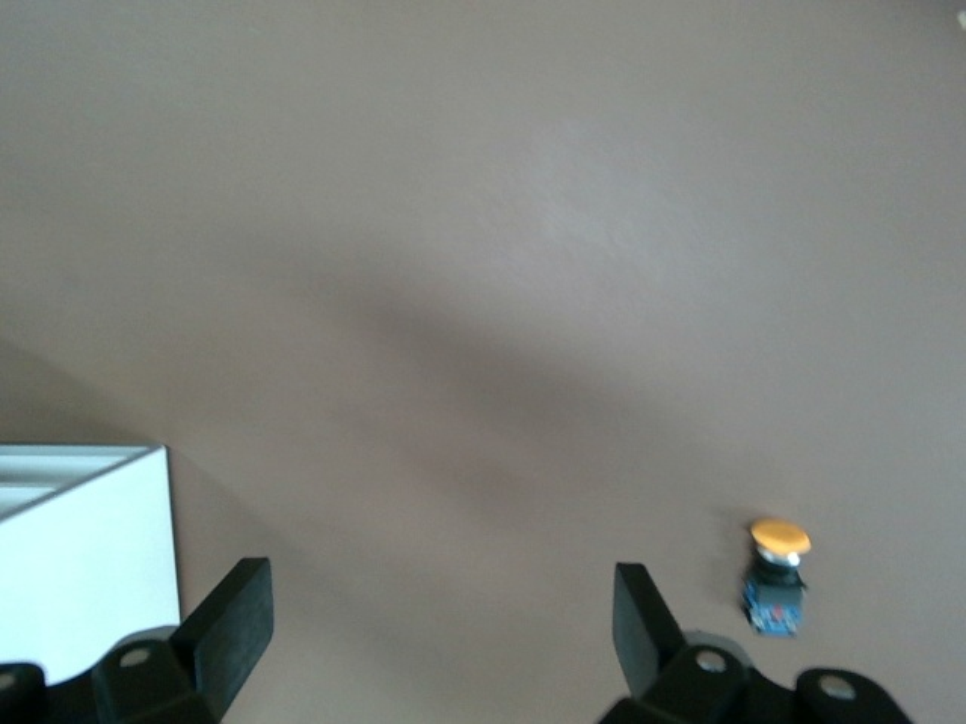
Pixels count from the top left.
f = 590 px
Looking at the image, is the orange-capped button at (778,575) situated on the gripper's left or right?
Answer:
right
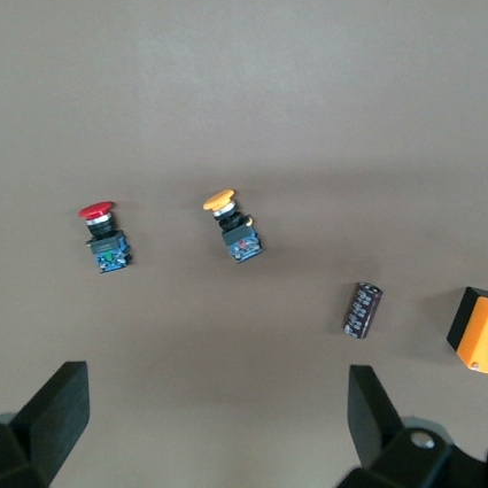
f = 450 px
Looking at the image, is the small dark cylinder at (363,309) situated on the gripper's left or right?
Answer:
right
